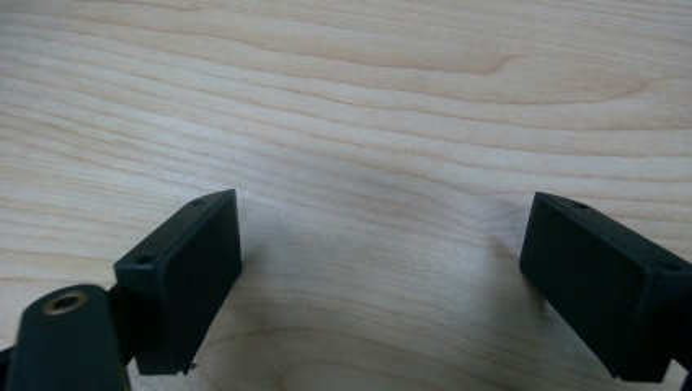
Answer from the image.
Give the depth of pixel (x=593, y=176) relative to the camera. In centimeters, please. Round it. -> I'd say 13 centimeters.
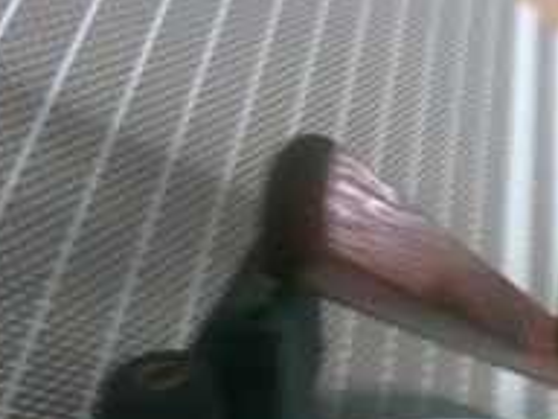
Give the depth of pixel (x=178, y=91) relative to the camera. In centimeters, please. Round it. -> I'd say 15 centimeters.
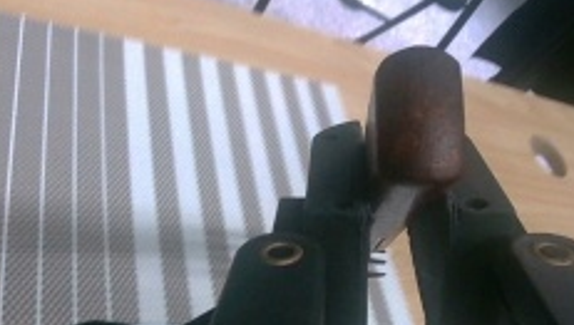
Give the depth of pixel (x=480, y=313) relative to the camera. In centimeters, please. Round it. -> I'd say 8 centimeters.
